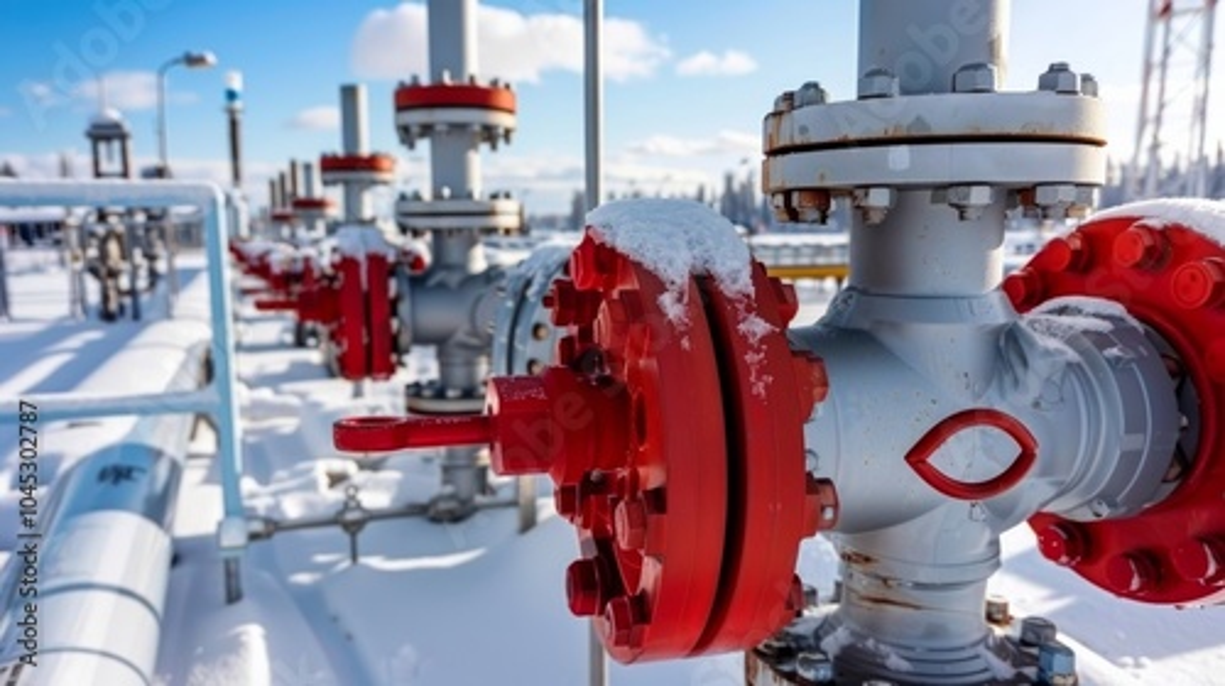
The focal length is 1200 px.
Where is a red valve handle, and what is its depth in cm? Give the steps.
Location: (410, 432)
Edge pixels: (331, 434), (491, 429)
Apparent size = sqrt((491 - 331)^2 + (434 - 429)^2) = 160 px
Actual size ≈ 18.4 cm
Distance from the camera = focal length * actual size / apparent size = 1200 * 18.4 / 160 = 138.0 cm
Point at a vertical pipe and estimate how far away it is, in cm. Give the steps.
Location: (224, 380)
Edge pixels: (214, 189), (233, 601)
Apparent size = sqrt((233 - 214)^2 + (601 - 189)^2) = 412 px
Actual size ≈ 95.4 cm
Distance from the camera = focal length * actual size / apparent size = 1200 * 95.4 / 412 = 277.9 cm
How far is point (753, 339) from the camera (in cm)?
135.0
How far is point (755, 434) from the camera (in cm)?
133.7
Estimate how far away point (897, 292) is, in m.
1.520
